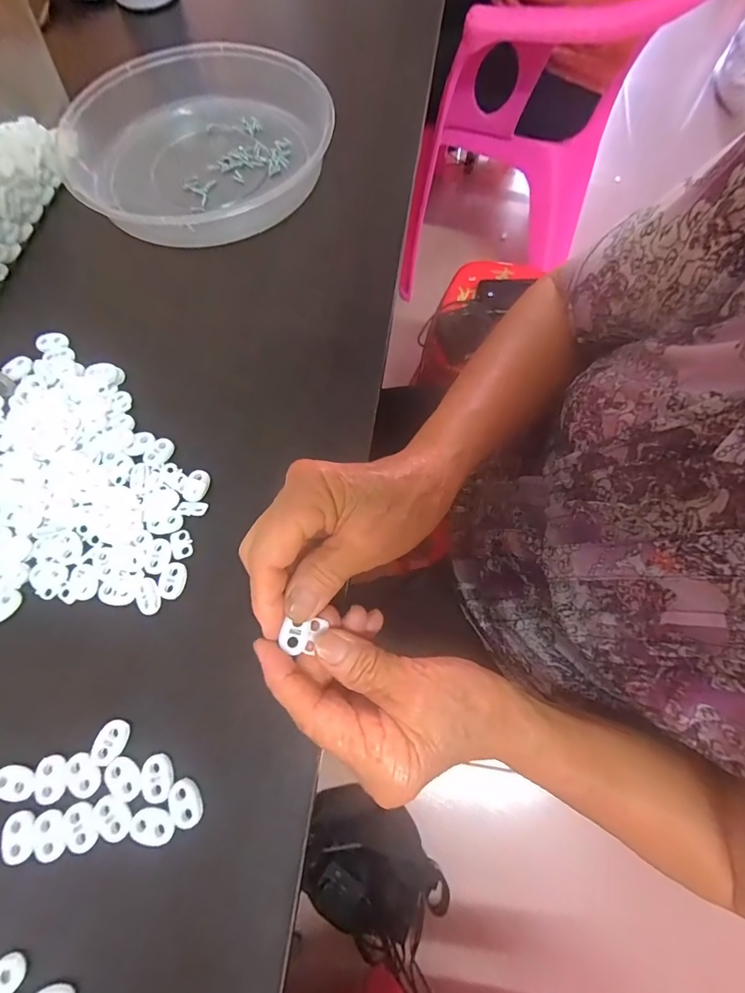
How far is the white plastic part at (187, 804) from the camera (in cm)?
22.5
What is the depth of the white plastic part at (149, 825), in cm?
21.8
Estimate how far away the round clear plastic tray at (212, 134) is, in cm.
40.2
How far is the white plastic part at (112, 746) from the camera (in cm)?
23.4
